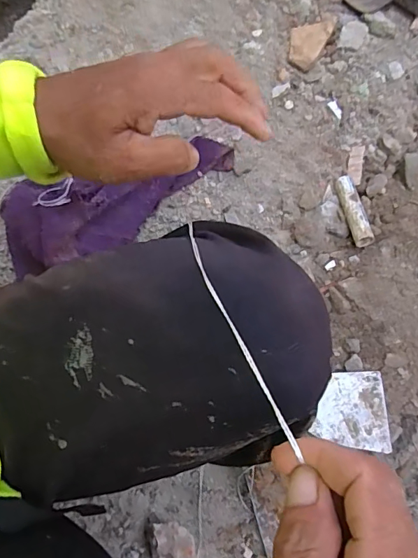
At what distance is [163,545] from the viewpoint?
0.524m

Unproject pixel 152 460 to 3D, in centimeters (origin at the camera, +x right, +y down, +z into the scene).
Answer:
(-3.4, 11.6, 28.1)

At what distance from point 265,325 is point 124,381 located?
8.5 centimetres

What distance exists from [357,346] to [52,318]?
16.67 inches

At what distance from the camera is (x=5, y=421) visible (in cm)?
29.2

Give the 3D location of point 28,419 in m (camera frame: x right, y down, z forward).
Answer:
(-0.110, 0.089, 0.282)

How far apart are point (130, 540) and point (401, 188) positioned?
22.89 inches

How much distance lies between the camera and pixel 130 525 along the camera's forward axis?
1.801 ft

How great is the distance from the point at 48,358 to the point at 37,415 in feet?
0.126

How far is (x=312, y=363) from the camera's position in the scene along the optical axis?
0.246 meters

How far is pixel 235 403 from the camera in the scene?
24.3cm

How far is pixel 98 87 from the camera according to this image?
27.2 cm

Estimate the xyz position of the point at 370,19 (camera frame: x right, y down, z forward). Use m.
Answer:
(0.255, -0.395, 0.719)

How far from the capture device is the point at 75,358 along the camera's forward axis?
26.5cm

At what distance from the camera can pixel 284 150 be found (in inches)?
27.27

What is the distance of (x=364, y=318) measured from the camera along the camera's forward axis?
1.918 feet

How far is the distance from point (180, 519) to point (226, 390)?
40.0cm

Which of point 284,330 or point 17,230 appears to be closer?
point 284,330

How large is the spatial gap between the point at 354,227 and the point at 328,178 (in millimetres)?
101
